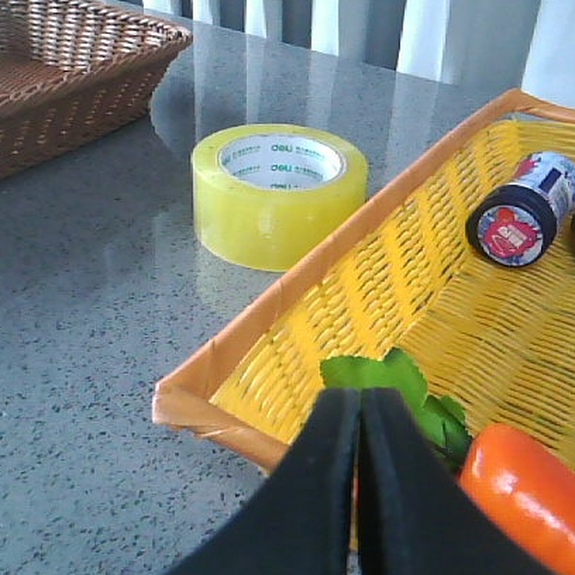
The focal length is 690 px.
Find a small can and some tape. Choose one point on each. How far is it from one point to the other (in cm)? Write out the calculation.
Small can: pixel (513, 226), depth ≈ 40.0 cm
Tape: pixel (260, 193), depth ≈ 40.1 cm
Gap in the image plane ≈ 14.8 cm
Depth gap = 40.1 − 40.0 = 0.1 cm
Straight-line distance = √(gap in the image plane² + depth gap²) = √(14.8² + 0.1²) = 14.8 cm
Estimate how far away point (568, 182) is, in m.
0.429
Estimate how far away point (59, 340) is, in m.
0.350
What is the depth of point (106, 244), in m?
0.422
